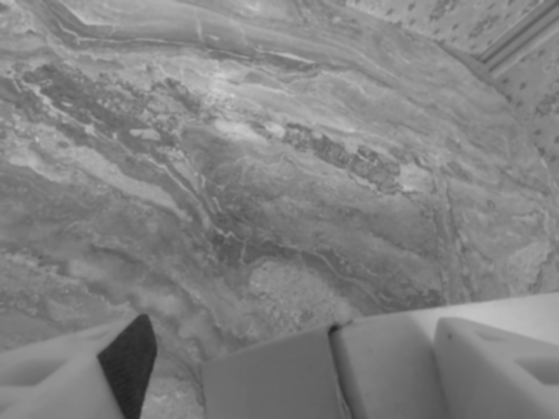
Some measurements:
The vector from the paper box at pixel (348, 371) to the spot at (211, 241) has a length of 0.122 m.
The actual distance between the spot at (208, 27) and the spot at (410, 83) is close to 0.252 m.
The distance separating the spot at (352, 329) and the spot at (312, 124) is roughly 0.215 m.
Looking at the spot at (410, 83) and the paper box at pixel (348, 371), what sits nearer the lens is the paper box at pixel (348, 371).
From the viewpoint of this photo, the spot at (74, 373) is 0.063 m away.
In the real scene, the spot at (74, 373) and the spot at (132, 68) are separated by 0.200 m, point to point.
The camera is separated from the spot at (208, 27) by 0.266 m.
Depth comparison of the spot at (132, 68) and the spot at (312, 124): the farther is the spot at (312, 124).
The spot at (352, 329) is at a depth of 0.088 m.
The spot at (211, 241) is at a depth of 0.190 m.
